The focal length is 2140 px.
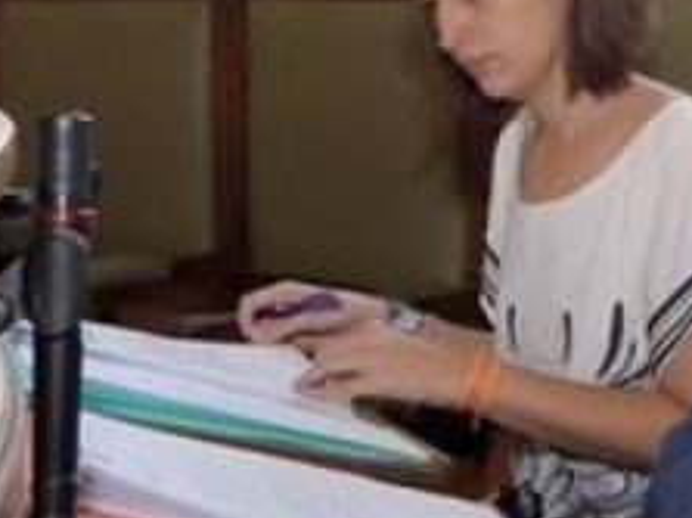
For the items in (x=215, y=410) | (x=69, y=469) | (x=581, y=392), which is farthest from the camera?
(x=581, y=392)

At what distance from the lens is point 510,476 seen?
223cm

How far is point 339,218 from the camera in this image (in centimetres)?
447

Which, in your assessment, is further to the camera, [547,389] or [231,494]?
[547,389]

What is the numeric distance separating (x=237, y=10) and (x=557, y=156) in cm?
255

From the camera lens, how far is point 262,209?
4.71 metres

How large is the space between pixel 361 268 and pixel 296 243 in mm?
256

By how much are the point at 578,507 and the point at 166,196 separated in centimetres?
292

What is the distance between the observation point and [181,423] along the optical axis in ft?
5.25

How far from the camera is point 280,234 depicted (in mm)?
4654

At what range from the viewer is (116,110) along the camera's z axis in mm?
5012

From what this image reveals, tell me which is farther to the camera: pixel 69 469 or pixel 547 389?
pixel 547 389

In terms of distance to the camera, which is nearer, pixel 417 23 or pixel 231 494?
pixel 231 494

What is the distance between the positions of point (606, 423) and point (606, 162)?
0.36m

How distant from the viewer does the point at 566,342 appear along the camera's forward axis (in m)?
2.18

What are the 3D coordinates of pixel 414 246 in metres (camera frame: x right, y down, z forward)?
(0.14, -0.02, 4.26)

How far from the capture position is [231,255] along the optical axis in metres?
4.77

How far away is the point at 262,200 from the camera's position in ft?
15.4

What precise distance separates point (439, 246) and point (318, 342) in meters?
2.20

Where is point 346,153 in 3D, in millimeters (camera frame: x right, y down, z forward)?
(1, -217, 4426)

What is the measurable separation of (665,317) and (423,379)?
0.94 feet

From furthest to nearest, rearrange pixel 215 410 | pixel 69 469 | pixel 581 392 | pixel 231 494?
pixel 581 392 > pixel 215 410 > pixel 231 494 > pixel 69 469

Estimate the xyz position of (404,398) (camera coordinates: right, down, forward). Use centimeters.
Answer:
(5, 13, 196)
